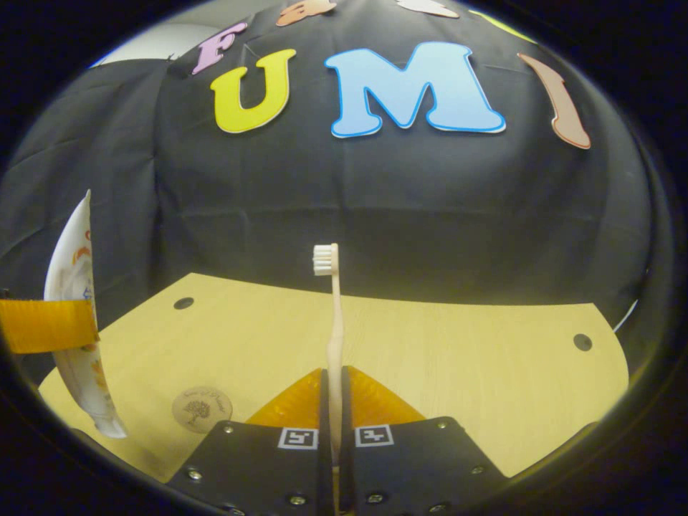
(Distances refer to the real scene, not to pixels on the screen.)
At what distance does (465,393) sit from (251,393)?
0.943 ft

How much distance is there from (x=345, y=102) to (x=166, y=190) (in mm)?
754

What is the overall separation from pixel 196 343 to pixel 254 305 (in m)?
0.161

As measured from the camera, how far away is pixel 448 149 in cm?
36.1

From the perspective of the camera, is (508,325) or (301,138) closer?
(508,325)

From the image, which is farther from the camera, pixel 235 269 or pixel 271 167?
pixel 235 269

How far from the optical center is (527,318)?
33.7cm

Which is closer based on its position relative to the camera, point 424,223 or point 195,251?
point 424,223

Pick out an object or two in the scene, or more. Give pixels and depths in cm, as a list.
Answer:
- round coaster [201, 408]: 19.8 cm

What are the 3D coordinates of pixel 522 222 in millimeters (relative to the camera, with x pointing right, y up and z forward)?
(354, 82, 351)

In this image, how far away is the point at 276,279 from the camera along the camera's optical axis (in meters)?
0.639

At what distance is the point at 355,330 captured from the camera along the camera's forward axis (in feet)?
1.231

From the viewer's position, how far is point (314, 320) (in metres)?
0.407

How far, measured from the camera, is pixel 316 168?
481 mm

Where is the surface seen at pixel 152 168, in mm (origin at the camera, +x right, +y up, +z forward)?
(-767, 423, 620)

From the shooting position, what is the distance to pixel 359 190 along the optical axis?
46.3cm

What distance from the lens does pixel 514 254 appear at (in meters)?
0.379

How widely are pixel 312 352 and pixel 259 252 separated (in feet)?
1.315
